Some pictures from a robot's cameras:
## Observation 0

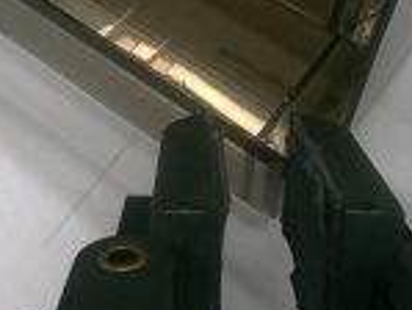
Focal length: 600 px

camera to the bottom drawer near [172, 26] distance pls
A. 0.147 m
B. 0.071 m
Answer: A
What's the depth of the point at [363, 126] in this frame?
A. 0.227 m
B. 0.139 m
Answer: B
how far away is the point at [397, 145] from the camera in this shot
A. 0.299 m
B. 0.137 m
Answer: B
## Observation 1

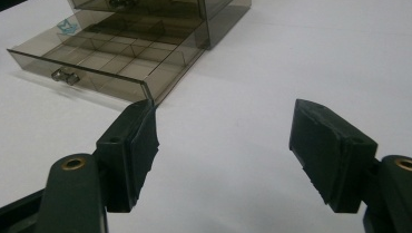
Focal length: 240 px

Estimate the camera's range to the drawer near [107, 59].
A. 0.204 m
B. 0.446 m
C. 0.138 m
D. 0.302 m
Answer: D
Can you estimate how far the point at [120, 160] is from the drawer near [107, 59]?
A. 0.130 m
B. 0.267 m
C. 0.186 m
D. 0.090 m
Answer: B
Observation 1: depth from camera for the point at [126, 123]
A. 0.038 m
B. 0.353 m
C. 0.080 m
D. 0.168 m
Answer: C
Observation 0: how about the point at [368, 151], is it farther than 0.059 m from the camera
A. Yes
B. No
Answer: A
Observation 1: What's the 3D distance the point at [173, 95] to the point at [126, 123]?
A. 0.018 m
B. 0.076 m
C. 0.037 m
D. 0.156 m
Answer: D
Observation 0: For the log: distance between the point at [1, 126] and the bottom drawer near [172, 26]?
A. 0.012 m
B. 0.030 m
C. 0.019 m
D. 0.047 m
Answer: D
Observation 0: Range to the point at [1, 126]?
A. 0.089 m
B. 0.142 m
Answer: B
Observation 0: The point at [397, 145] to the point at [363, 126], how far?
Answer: 0.009 m
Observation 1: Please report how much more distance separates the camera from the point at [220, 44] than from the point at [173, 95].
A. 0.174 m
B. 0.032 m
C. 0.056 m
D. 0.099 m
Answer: C
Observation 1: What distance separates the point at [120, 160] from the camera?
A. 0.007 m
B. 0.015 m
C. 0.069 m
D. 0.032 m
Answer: C
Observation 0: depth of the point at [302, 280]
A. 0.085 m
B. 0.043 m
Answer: A
